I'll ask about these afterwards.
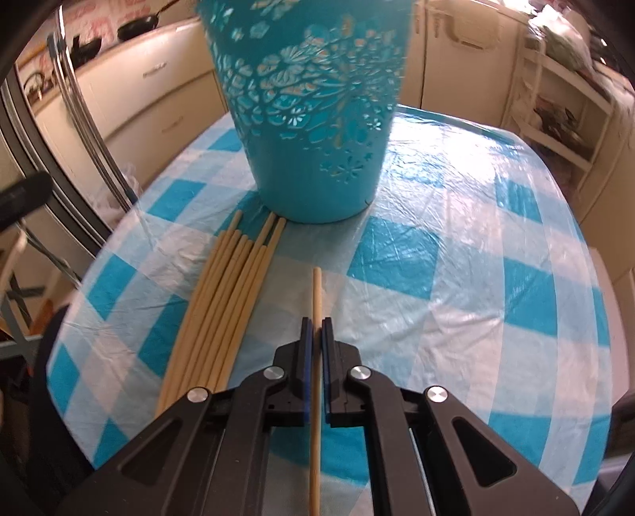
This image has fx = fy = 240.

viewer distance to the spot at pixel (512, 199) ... 6.9 inches.
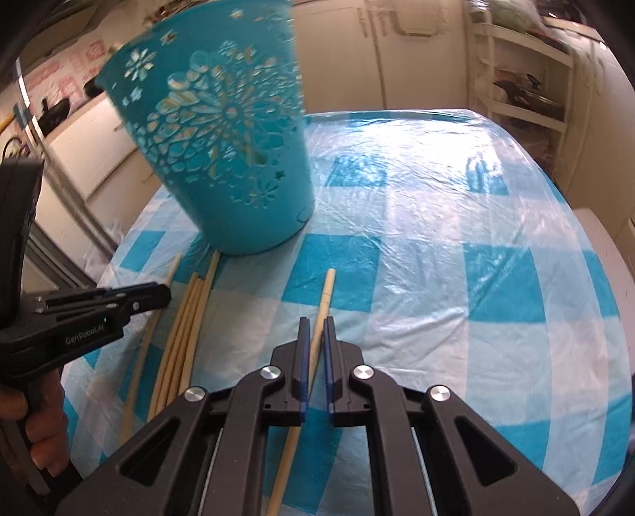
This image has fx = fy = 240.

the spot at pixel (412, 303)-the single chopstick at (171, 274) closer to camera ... The spot at pixel (412, 303).
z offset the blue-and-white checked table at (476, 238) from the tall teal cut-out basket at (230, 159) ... 1.0 inches.
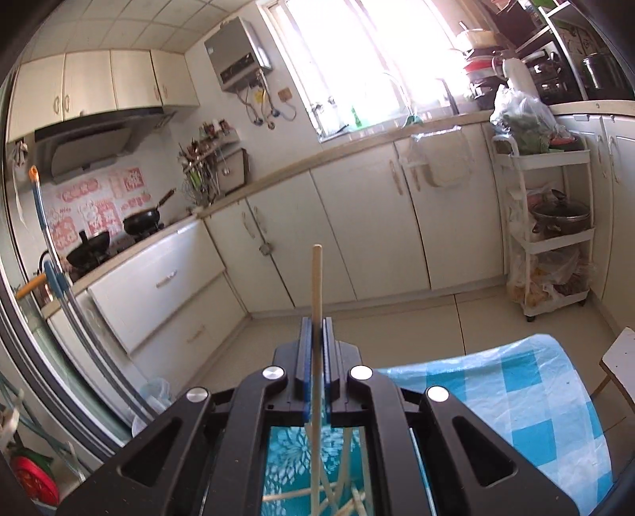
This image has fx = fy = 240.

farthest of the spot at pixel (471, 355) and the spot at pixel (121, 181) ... The spot at pixel (121, 181).
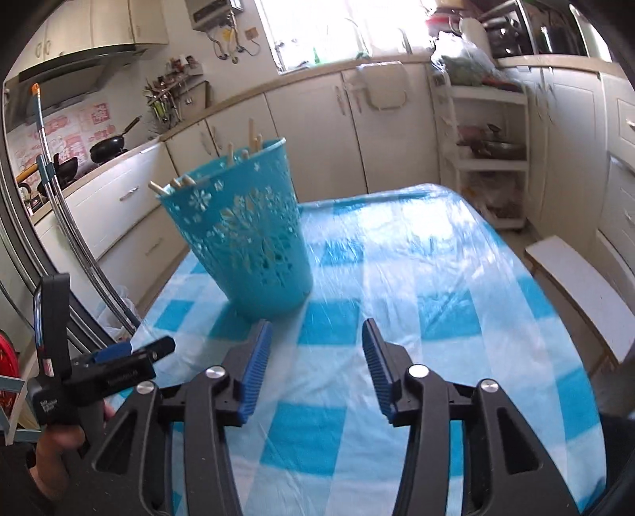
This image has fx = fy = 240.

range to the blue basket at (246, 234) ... 7.3 inches.
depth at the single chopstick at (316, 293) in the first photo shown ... 5.5 inches.
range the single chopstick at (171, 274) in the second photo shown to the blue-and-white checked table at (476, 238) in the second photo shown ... 9.5 inches.
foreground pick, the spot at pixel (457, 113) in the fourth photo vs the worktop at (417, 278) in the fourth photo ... The worktop at (417, 278) in the fourth photo.
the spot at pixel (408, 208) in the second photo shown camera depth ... 6.7 inches.
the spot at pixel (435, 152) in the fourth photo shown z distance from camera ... 36.7 inches.
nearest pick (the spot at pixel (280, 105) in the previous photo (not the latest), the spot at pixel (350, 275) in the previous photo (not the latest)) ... The spot at pixel (350, 275) in the previous photo (not the latest).
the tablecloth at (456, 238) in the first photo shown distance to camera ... 6.3 inches.
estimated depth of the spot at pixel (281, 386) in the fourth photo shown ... 7.2 inches.
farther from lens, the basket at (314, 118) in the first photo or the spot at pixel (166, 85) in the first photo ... The spot at pixel (166, 85) in the first photo.
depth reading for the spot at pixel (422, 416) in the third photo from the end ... 2.5 inches.
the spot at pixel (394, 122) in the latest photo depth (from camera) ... 35.2 inches.
